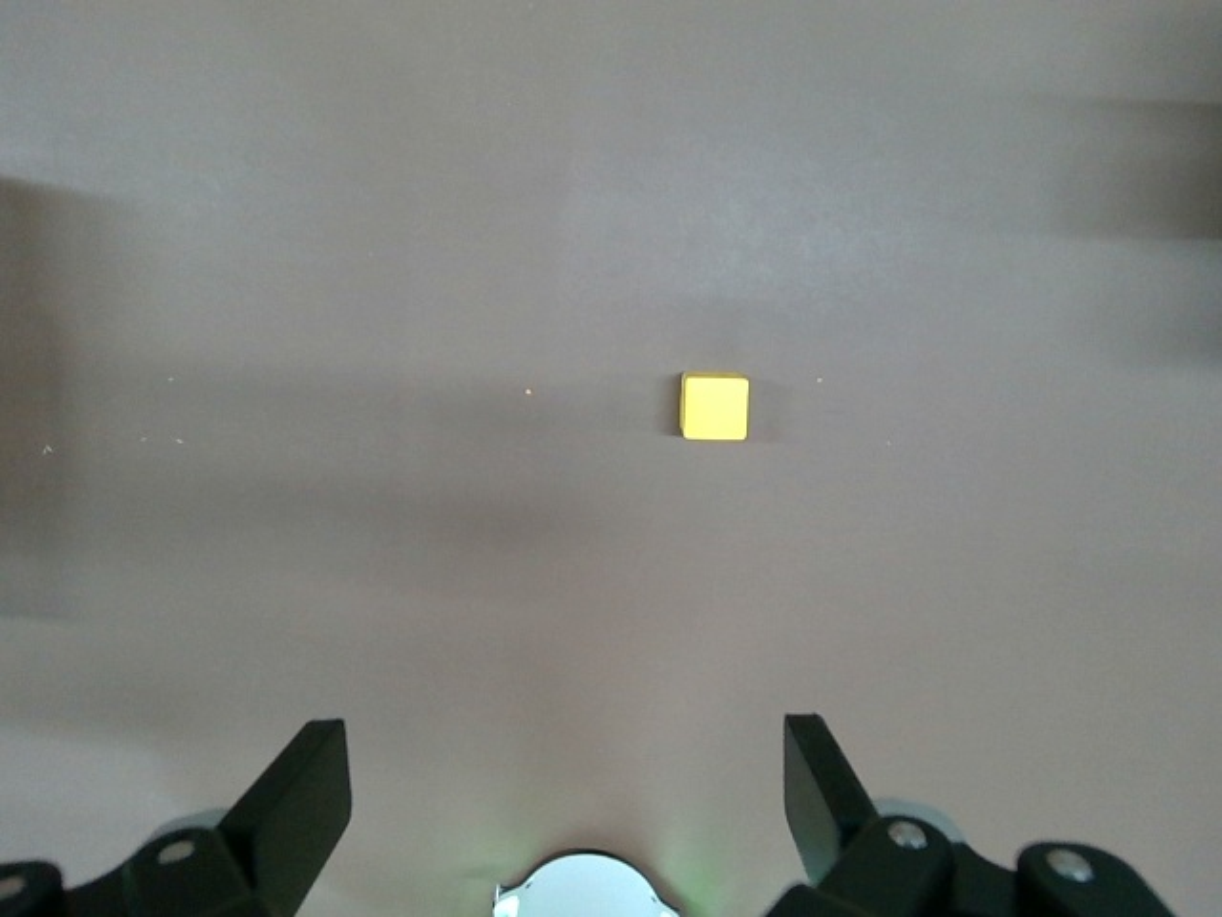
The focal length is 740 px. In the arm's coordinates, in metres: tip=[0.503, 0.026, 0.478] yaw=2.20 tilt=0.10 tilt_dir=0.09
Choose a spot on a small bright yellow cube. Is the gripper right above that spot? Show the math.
Small bright yellow cube: pixel (715, 400)
Where the gripper would land: (626, 418)
Offset right in the picture ≈ 0.071 m
Offset up in the picture ≈ 0.020 m
Picture right, in the arm's axes = (cos(yaw), sin(yaw)) = (cos(2.20), sin(2.20)) = (-0.589, 0.808)
Picture up, in the arm's axes = (-sin(yaw), cos(yaw)) = (-0.808, -0.589)
Move = offset right × picture right + offset up × picture up = 0.071 × (-0.589, 0.808) + 0.020 × (-0.808, -0.589) = (-0.058, 0.046) m
Target = tip + move = (0.503, 0.026) + (-0.058, 0.046) = (0.445, 0.072) m
Length of the move = √((-0.058)² + 0.046²) = 0.074 m
Lined up (within 0.02 m)? 0.074 ≥ 0.02, so no
